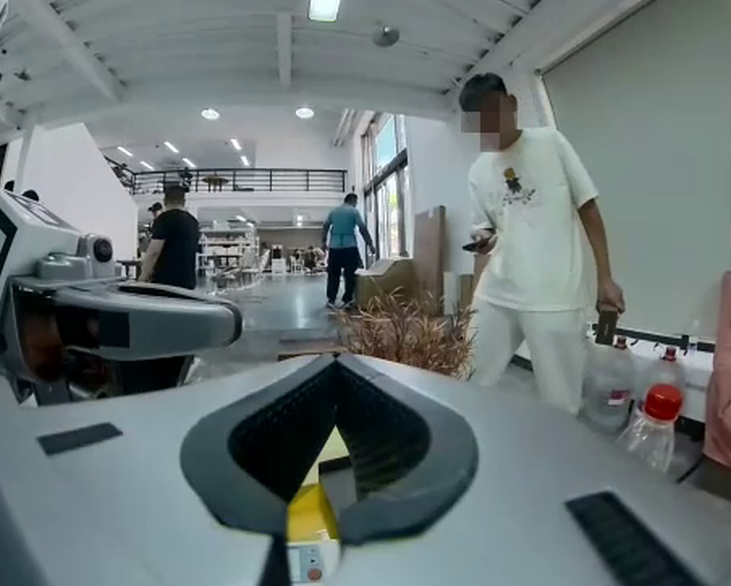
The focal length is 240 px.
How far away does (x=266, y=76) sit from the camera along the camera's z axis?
1.716m

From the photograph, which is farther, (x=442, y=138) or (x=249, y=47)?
(x=442, y=138)

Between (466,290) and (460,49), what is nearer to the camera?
(460,49)

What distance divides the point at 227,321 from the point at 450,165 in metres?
3.127

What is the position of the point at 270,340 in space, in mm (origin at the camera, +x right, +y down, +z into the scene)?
(-940, 505, 2398)

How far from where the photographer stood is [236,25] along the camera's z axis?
103.8 cm

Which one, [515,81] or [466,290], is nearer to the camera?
[515,81]

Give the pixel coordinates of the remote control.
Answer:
[308, 565]

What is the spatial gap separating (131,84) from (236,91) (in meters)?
1.251

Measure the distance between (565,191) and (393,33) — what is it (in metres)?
1.485

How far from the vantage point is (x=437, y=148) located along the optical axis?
2.779 meters

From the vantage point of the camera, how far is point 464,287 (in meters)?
2.667

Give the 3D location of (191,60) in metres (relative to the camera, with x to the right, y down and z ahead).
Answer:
(-1.577, -2.064, 1.274)

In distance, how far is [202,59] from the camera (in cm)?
129.8

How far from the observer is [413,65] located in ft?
5.863

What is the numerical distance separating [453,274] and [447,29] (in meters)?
2.449

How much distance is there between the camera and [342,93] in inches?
78.11

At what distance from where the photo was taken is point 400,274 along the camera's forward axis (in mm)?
3327
